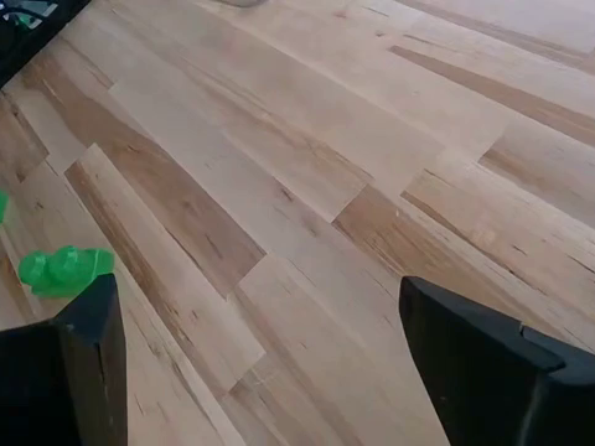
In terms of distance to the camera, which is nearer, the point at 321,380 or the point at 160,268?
the point at 321,380

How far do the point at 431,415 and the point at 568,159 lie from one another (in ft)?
0.548

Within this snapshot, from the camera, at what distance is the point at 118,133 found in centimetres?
38.3

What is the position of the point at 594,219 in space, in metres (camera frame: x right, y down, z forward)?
(0.161, -0.002, 0.227)

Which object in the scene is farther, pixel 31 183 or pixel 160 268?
pixel 31 183

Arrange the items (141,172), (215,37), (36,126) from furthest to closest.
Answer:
1. (36,126)
2. (215,37)
3. (141,172)

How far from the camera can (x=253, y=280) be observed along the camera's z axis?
0.902 feet

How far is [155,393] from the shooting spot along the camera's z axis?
0.264 m

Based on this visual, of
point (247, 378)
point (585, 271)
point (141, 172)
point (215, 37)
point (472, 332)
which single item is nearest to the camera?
point (472, 332)

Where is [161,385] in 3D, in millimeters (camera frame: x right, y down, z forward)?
(-91, 109, 264)

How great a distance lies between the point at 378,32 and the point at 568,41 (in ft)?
0.427

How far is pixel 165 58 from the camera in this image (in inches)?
16.01

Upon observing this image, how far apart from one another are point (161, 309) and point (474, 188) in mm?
226

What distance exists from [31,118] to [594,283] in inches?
21.00

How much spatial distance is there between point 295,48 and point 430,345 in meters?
0.317

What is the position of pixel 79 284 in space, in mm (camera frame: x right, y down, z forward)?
(-166, 47, 297)

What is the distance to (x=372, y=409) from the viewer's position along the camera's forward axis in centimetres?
22.2

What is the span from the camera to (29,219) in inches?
14.69

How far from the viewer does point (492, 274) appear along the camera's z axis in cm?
23.1

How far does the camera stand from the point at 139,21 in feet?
1.479

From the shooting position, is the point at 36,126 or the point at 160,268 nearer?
the point at 160,268

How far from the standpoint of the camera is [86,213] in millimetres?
352

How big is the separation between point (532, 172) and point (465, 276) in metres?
0.076
